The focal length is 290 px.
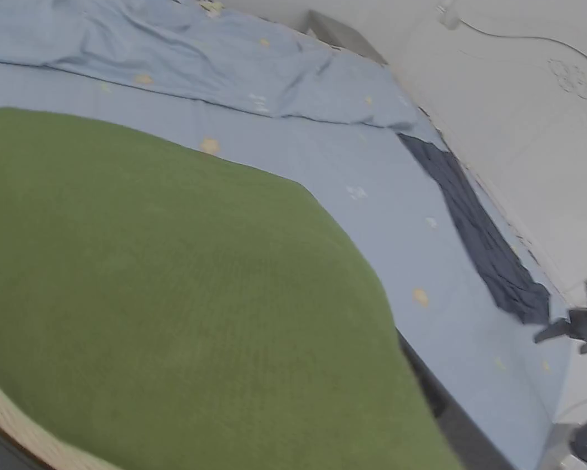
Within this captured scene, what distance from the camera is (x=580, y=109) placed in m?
0.627

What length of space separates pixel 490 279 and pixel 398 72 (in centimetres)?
114.6

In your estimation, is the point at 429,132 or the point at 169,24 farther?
the point at 429,132

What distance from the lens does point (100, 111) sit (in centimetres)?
39.3

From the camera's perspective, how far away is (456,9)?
915 mm

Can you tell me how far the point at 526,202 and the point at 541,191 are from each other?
0.242 ft

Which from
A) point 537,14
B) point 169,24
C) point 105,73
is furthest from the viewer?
point 537,14

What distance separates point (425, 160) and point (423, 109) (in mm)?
474

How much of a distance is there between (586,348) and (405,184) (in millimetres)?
547

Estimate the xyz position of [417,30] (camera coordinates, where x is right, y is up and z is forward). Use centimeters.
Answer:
(60.5, 101.0, 111.4)

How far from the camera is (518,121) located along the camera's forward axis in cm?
83.2

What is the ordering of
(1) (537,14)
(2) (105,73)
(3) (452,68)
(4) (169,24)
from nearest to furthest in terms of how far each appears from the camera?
(2) (105,73)
(4) (169,24)
(1) (537,14)
(3) (452,68)

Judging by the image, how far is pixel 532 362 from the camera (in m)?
0.535

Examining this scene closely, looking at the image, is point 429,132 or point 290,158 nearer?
point 290,158

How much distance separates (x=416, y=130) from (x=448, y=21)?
648mm

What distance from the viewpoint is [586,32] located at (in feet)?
1.690

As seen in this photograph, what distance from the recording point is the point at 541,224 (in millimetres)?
838

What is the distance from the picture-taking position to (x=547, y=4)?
59.0 cm

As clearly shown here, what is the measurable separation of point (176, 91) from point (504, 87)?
1.160 m

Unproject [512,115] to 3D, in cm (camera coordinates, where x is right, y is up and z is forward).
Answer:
(84.5, 42.9, 84.6)

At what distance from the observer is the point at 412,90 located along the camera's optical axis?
120.9cm

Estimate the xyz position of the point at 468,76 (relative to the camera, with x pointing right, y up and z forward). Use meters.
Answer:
(0.743, 0.657, 0.958)
